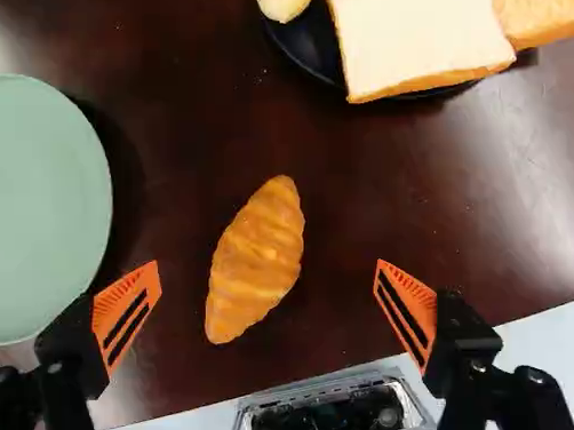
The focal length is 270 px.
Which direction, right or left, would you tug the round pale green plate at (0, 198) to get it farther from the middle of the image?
left
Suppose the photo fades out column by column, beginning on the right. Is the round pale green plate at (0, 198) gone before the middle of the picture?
no
